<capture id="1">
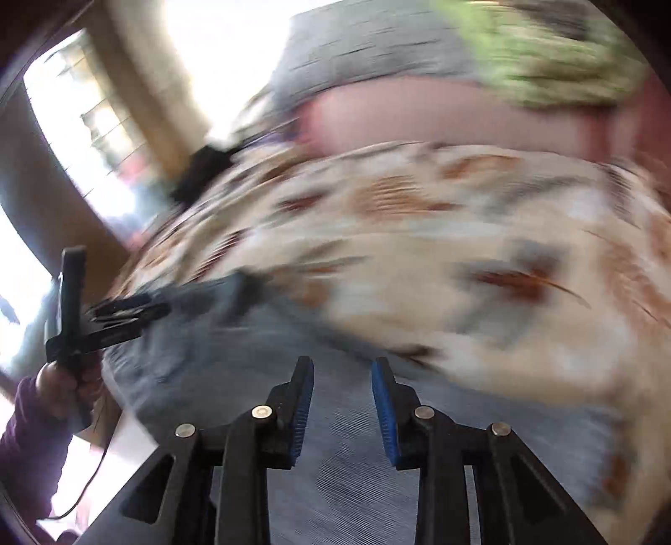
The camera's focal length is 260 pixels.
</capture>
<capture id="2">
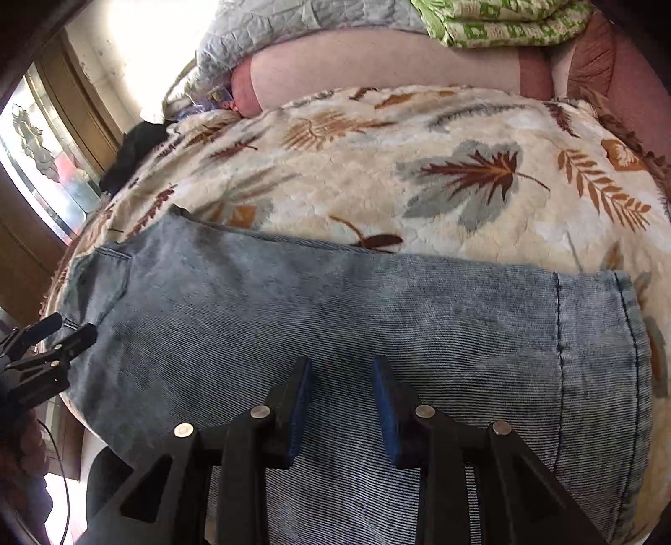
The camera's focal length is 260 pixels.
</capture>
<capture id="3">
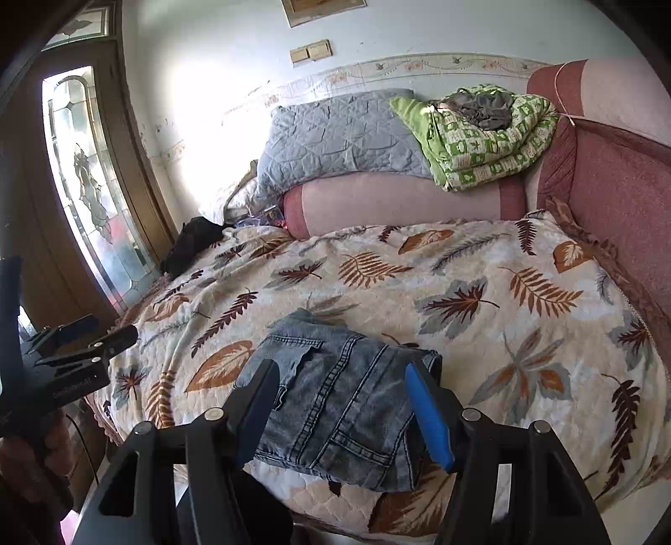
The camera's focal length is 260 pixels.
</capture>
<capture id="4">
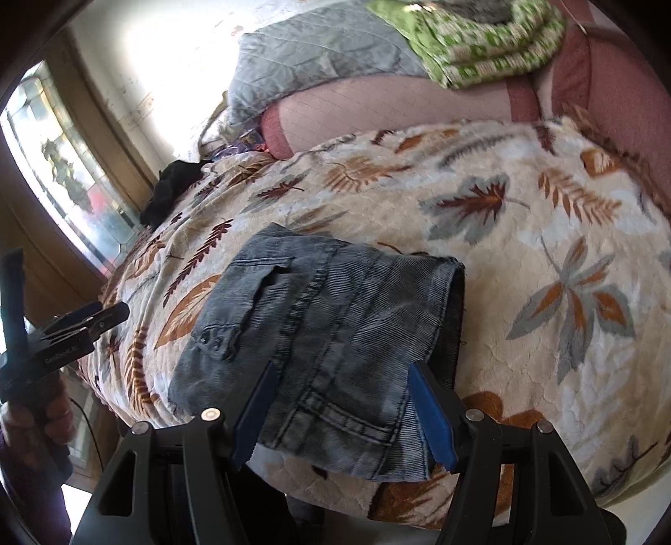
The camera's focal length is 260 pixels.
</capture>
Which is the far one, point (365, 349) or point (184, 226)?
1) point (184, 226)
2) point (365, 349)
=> 1
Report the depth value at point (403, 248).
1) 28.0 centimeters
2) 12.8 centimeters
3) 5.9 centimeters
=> 1
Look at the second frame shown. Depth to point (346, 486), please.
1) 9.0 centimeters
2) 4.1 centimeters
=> 1
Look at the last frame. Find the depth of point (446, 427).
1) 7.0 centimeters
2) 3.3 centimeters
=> 1
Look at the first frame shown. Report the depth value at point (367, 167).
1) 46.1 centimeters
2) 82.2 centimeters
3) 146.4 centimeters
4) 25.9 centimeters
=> 1
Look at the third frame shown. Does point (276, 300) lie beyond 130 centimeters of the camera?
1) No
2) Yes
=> 1
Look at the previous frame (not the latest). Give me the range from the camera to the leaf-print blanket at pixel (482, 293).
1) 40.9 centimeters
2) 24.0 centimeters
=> 1
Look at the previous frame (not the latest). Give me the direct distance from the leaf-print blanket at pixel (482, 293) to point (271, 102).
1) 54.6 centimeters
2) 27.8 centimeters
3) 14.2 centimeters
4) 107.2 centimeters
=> 4
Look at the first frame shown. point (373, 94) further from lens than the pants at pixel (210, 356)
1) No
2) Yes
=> 2
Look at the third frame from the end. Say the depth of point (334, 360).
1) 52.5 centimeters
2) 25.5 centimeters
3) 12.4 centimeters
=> 3
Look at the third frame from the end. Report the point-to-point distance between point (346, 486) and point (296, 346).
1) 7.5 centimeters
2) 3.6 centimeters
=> 1
